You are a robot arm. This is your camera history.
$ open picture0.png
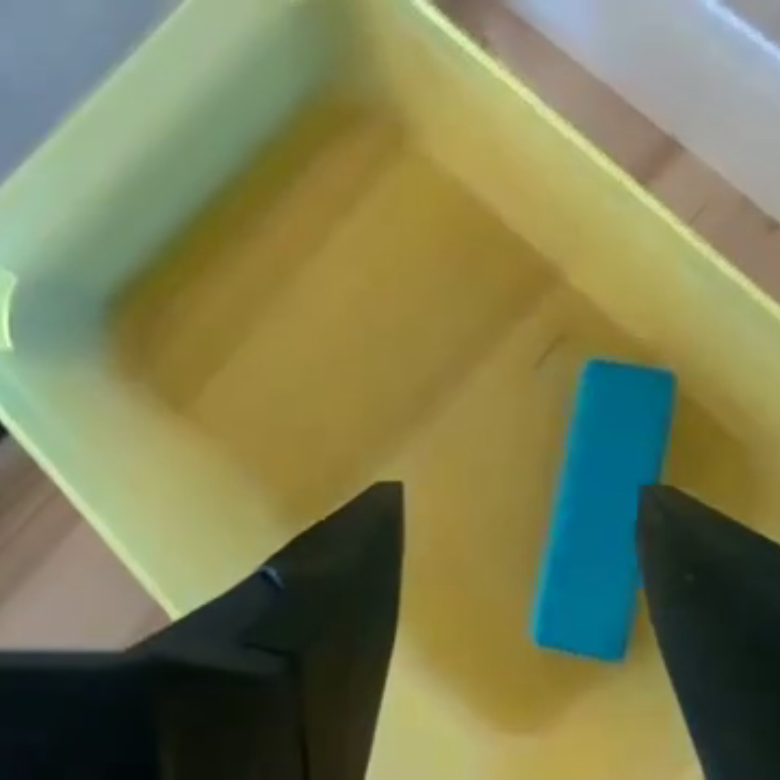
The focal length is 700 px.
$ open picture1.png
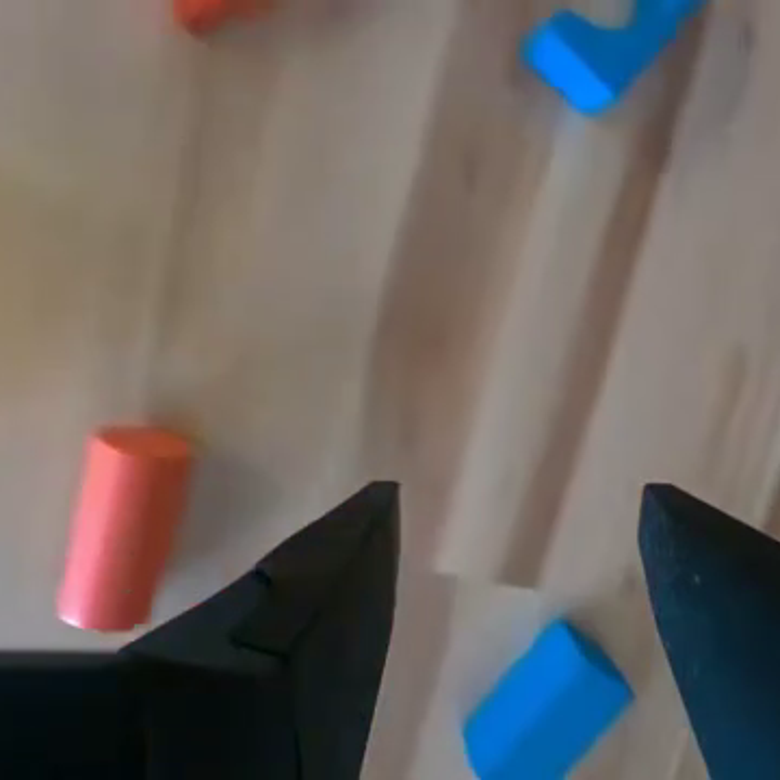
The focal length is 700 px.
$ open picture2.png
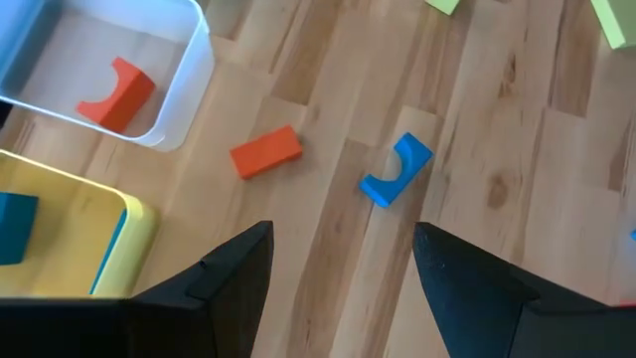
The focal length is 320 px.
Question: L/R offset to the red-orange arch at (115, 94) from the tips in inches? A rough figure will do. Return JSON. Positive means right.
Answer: {"right_in": -8}

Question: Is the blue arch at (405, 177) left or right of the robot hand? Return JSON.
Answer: {"estimate": "right"}

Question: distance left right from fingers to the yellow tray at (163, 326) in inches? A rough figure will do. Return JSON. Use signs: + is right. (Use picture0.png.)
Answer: {"right_in": -4}

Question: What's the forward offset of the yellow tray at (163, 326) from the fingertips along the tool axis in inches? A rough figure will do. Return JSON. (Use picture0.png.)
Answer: {"estimate_in": 4}

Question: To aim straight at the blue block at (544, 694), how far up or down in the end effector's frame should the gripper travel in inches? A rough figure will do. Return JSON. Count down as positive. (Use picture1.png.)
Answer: {"down_in": 5}

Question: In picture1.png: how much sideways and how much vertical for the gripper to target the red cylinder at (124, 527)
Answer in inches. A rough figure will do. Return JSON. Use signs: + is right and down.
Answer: {"right_in": -5, "down_in": 2}

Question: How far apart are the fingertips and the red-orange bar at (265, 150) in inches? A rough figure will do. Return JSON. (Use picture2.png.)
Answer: {"estimate_in": 8}

